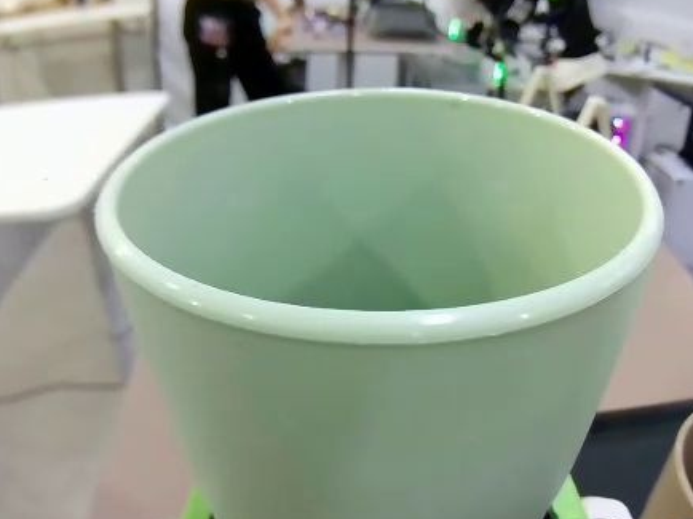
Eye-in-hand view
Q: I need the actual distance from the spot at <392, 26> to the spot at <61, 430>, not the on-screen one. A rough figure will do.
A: Between the spot at <392, 26> and the spot at <61, 430>, the distance is 5 feet.
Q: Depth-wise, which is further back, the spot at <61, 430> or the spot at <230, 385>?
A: Of the two, the spot at <61, 430> and the spot at <230, 385>, the farther is the spot at <61, 430>.
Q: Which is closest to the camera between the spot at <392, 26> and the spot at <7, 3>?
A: For the spot at <392, 26> versus the spot at <7, 3>, closer to the camera is the spot at <392, 26>.
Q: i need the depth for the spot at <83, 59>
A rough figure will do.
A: The distance between the camera and the spot at <83, 59> comes out to 10 feet.
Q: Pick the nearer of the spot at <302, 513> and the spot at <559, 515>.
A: Of the spot at <559, 515> and the spot at <302, 513>, the one nearer the lens is the spot at <302, 513>.
